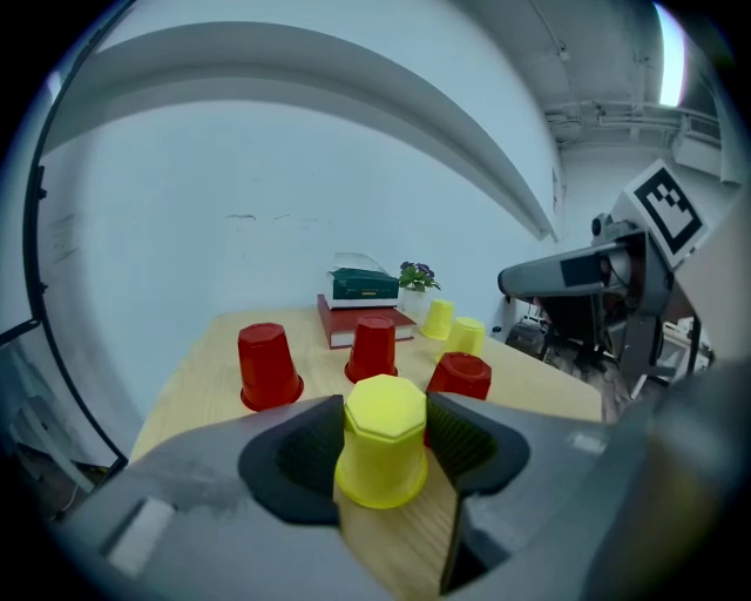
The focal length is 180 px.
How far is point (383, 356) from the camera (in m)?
0.204
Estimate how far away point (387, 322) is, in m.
0.219
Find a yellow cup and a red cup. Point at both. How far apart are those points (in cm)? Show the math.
Yellow cup: at (381, 466), depth ≈ 7.7 cm
Red cup: at (371, 356), depth ≈ 20.3 cm
Difference in the image plane ≈ 3.1 cm
Depth difference = 20.3 - 7.7 = 12.6 cm
Straight-line distance = sqrt(difference in the image plane^2 + depth difference^2) = sqrt(3.1^2 + 12.6^2) = 13.0 cm
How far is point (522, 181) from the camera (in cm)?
76.0
